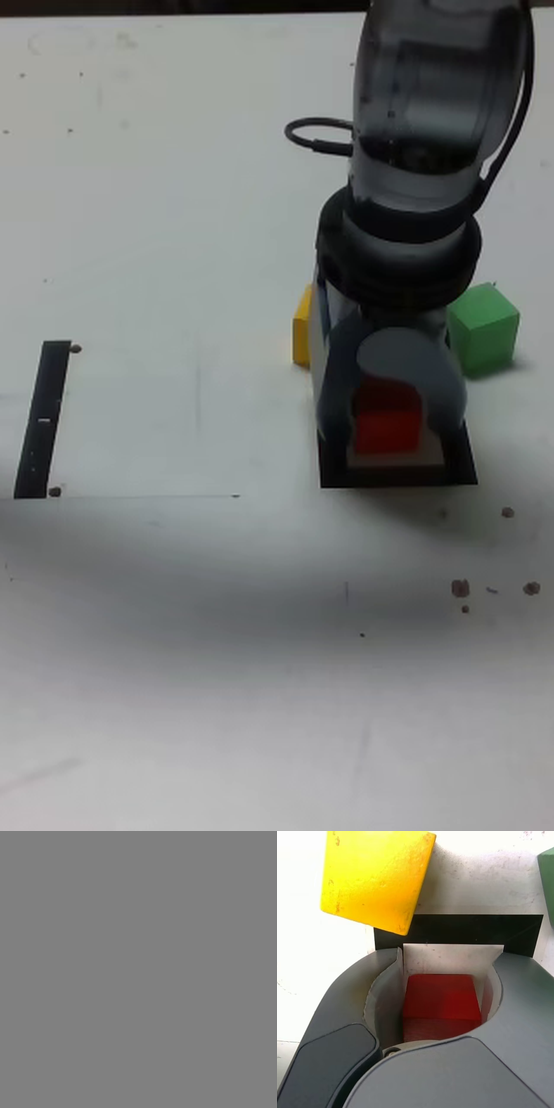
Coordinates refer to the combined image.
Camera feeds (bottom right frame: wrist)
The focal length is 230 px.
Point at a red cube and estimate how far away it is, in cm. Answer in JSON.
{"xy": [442, 998], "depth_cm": 12.8}
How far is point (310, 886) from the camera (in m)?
0.134
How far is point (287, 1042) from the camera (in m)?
0.199
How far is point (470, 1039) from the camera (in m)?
0.062
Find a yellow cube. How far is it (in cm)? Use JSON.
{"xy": [376, 875], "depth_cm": 9.0}
